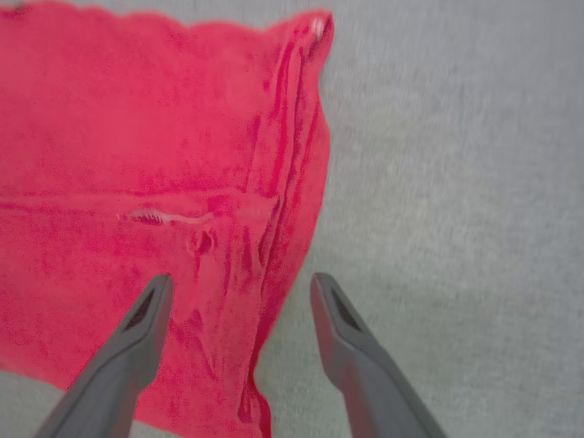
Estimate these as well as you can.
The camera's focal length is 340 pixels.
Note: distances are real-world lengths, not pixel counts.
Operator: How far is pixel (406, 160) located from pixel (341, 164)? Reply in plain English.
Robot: distance from pixel (406, 160) to pixel (341, 164) is roughly 3 centimetres
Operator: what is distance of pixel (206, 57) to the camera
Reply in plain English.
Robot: Pixel (206, 57) appears at a camera distance of 19 centimetres.
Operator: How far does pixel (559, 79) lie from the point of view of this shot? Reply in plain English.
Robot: Pixel (559, 79) appears at a camera distance of 21 centimetres.
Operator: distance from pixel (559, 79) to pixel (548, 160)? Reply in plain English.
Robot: Measured point to point, pixel (559, 79) and pixel (548, 160) are 5 centimetres apart.
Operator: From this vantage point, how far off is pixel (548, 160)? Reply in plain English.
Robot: In camera coordinates, pixel (548, 160) has a depth of 19 centimetres.
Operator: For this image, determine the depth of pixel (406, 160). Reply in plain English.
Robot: From the viewpoint of this photo, pixel (406, 160) is 19 centimetres away.
